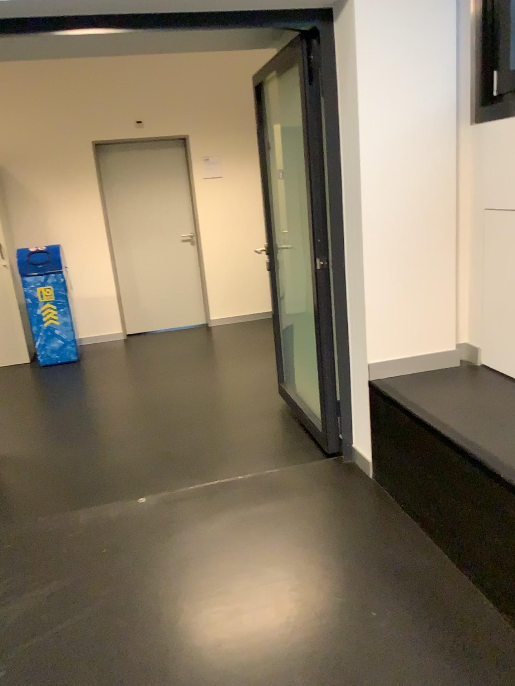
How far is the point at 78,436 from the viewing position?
358 cm

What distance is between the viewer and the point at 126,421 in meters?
3.78

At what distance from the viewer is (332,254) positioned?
264 centimetres

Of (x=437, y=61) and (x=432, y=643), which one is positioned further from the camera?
(x=437, y=61)

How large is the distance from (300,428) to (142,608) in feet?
5.25

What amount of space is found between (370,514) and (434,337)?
0.86 metres

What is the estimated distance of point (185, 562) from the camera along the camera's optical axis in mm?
2182

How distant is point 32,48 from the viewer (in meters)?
2.55

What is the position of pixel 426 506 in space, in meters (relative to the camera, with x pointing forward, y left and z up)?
(2.18, -0.65, -0.66)

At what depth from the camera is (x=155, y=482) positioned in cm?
287

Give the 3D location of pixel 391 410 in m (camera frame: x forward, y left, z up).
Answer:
(2.38, -0.57, -0.31)

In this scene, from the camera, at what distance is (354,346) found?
262 centimetres

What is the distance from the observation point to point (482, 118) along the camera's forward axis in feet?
7.96

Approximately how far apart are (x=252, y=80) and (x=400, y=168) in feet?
4.70

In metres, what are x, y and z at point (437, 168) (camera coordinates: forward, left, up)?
(2.41, -0.77, 0.71)

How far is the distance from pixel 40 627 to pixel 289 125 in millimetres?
2602

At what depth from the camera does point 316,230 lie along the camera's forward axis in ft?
8.87

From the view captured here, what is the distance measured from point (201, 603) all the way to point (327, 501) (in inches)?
30.5

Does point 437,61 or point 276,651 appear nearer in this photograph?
point 276,651

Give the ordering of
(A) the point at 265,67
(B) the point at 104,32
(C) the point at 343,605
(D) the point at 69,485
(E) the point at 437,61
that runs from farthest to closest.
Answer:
1. (A) the point at 265,67
2. (D) the point at 69,485
3. (E) the point at 437,61
4. (B) the point at 104,32
5. (C) the point at 343,605

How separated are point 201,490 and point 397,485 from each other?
922 mm

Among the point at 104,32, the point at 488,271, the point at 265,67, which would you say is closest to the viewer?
the point at 104,32

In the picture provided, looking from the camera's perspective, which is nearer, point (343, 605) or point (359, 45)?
point (343, 605)
